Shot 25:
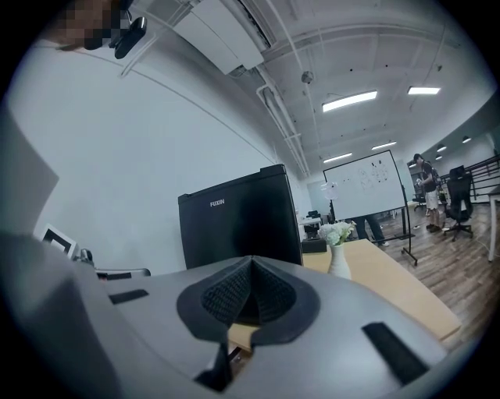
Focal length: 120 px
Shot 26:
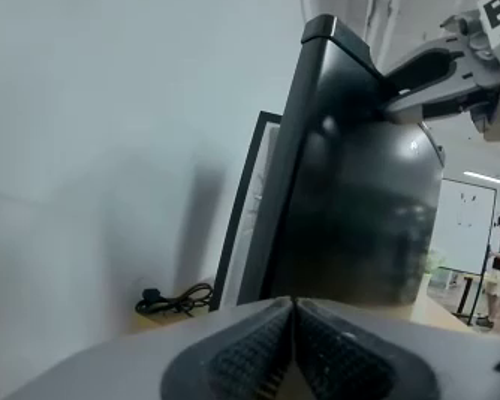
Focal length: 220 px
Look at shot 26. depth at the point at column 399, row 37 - 2.28 meters
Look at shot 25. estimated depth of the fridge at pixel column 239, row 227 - 0.32 meters
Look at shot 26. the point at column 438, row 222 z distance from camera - 1.81 meters
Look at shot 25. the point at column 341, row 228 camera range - 0.36 meters
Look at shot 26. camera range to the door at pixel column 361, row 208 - 0.21 meters
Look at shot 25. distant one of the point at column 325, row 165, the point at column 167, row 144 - the point at column 325, row 165
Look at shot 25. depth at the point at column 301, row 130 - 3.57 meters
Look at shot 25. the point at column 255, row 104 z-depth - 2.13 meters
